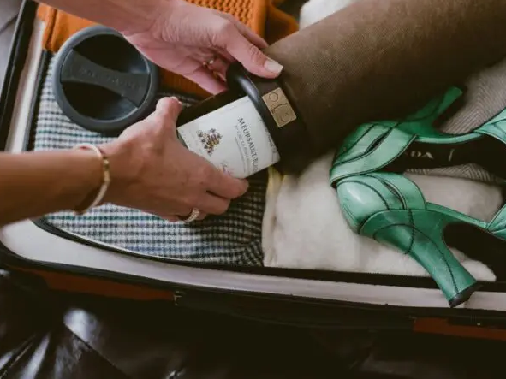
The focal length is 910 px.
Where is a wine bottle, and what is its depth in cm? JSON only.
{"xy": [228, 133], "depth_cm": 80.3}
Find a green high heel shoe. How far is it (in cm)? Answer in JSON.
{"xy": [443, 226], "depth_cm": 82.0}
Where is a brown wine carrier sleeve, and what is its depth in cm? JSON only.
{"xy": [431, 31], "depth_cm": 85.0}
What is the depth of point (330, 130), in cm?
84.0
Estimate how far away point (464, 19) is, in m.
0.858
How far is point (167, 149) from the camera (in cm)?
76.4
